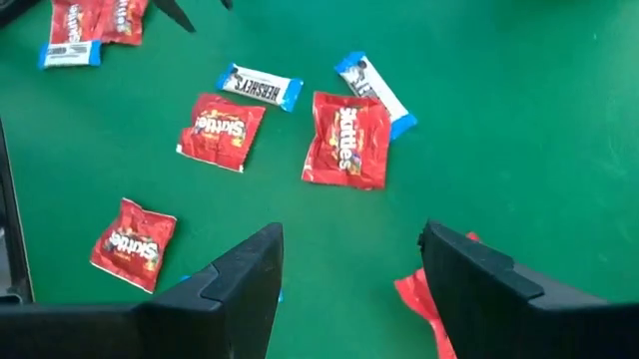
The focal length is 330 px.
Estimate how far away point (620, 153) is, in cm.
23.9
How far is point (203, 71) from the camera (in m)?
0.36
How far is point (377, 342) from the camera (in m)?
0.24
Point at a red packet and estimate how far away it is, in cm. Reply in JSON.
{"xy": [130, 248], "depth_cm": 30.8}
